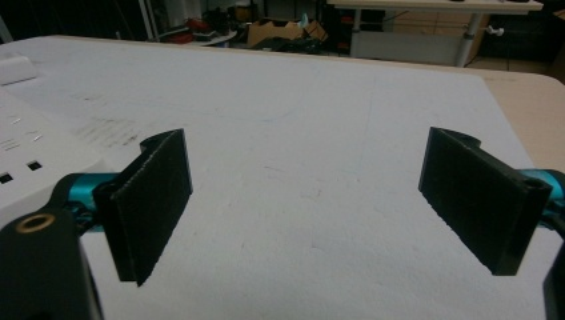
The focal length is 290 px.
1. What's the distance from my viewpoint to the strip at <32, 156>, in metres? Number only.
0.175
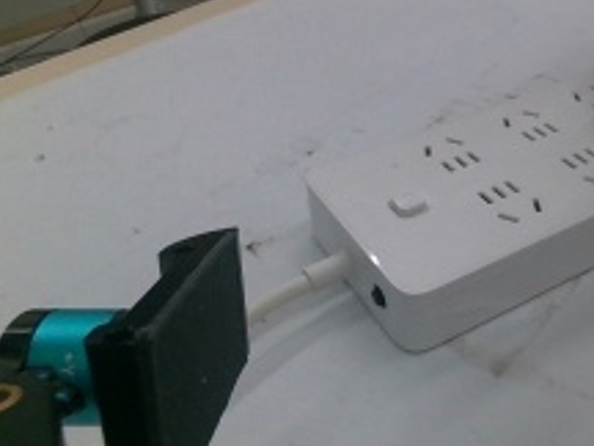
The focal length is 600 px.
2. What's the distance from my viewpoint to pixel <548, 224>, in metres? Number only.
0.205
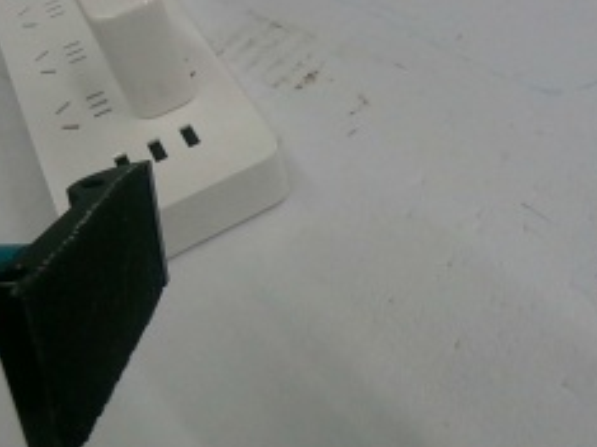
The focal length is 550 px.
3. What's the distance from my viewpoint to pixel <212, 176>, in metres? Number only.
0.212
